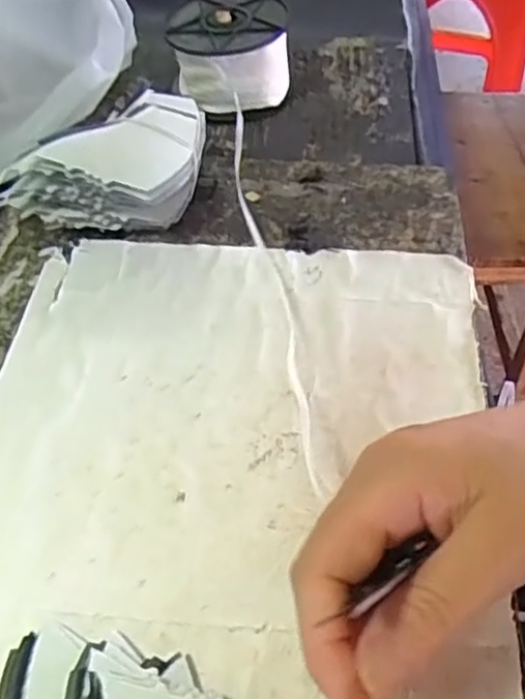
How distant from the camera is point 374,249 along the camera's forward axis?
43.0 centimetres

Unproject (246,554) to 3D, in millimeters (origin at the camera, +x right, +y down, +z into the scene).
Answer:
(-7, 91, 312)

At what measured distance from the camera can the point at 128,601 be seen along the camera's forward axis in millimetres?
300

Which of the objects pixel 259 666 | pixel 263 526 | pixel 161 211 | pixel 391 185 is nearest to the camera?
pixel 259 666

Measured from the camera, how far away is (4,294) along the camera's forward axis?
0.413 metres

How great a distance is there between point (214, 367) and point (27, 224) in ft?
0.544

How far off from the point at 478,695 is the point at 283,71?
0.428 meters

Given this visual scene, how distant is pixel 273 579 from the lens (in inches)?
11.95

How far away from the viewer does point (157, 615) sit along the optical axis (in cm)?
29.7

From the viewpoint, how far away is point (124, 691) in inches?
10.13

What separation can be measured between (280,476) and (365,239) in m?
0.175

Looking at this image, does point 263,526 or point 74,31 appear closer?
point 263,526

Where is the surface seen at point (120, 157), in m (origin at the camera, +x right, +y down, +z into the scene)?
(-0.081, -0.110, 0.401)

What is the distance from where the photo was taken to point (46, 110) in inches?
19.64

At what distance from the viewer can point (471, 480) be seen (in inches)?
8.46

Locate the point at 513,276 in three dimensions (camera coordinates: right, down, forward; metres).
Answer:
(0.289, -0.084, 0.784)

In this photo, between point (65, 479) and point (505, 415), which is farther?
point (65, 479)

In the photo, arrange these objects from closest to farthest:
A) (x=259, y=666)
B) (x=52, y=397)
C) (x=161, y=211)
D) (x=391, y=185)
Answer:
(x=259, y=666)
(x=52, y=397)
(x=161, y=211)
(x=391, y=185)

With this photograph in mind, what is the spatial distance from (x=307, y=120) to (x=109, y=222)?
19.2 centimetres

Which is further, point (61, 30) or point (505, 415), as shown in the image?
point (61, 30)

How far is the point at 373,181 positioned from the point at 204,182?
11.5 cm

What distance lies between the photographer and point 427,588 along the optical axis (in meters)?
0.204

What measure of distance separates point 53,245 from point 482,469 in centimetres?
31.2
